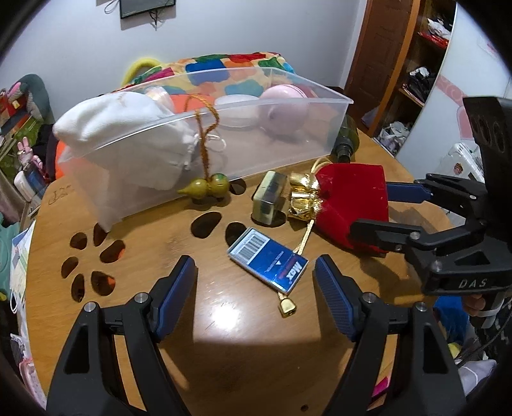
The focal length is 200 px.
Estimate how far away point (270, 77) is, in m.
0.26
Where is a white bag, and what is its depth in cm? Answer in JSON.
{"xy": [128, 134], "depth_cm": 9.5}
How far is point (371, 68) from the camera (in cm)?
144.5
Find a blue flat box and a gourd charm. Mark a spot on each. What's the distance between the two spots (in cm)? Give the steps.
Blue flat box: pixel (268, 263), depth ≈ 12.1 cm
Gourd charm: pixel (206, 186), depth ≈ 14.6 cm
Offset in the image plane ≈ 6.9 cm
Depth offset = 14.6 - 12.1 = 2.5 cm
Total distance = √(offset in the image plane² + depth offset²) = √(6.9² + 2.5²) = 7.3 cm
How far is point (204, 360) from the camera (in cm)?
8.6
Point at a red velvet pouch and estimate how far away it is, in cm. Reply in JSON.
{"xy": [354, 202], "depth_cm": 14.3}
